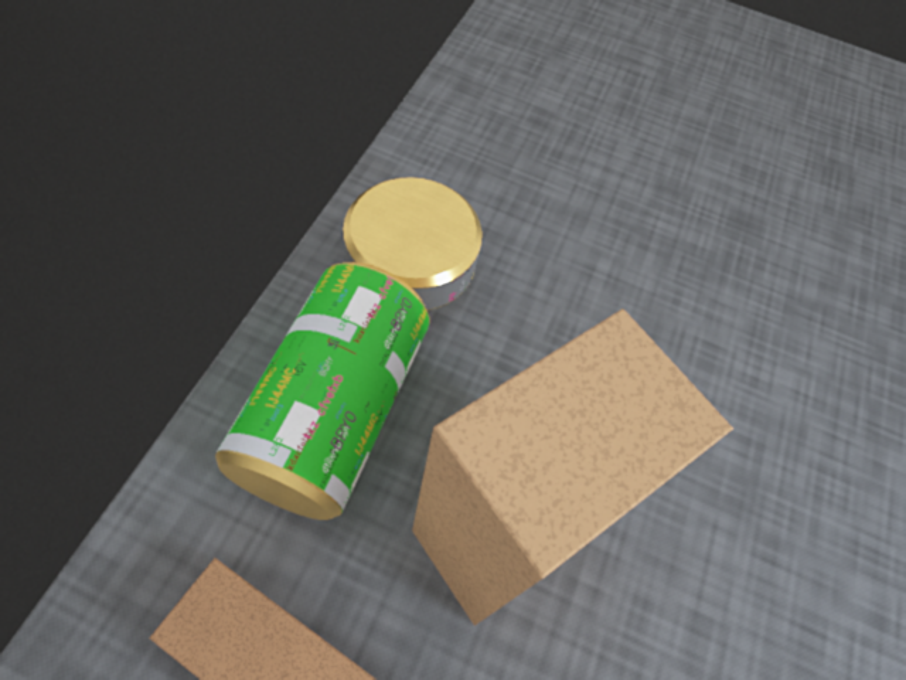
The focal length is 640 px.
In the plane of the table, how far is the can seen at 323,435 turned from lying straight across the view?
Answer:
about 69 deg
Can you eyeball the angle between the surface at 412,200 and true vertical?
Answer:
about 90 deg
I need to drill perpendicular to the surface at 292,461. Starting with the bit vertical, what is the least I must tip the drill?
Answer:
about 15 deg
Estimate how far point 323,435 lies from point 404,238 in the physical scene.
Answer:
about 0.14 m
